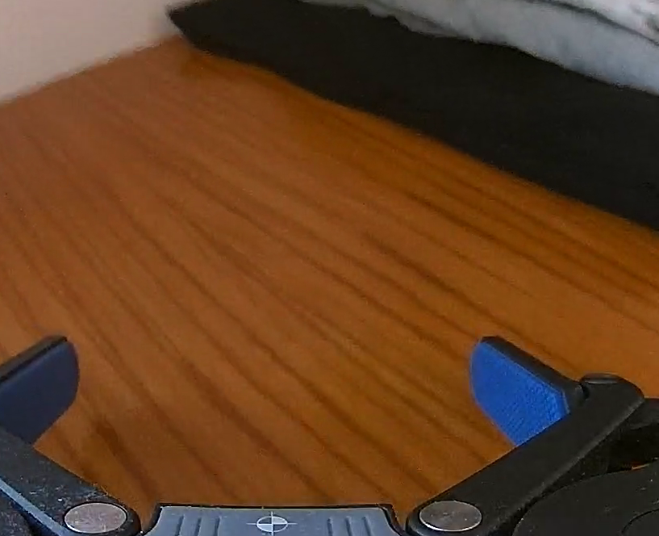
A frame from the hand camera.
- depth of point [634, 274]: 8.1 inches.
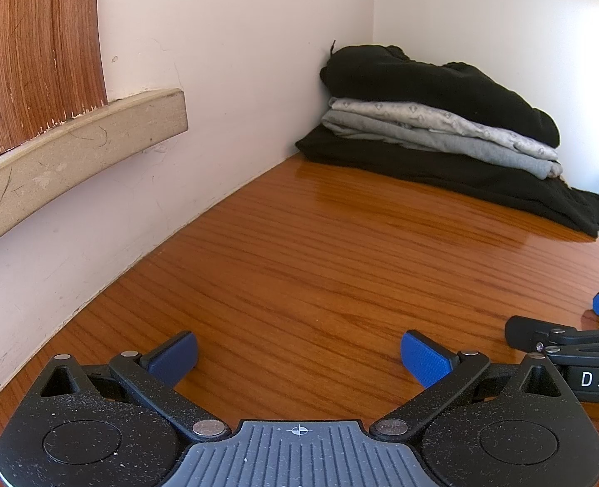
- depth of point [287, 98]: 13.0 inches.
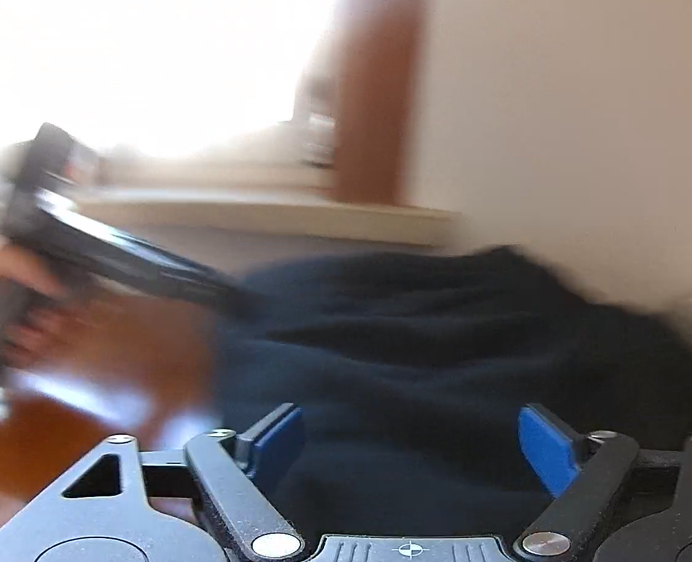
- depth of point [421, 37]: 17.2 inches.
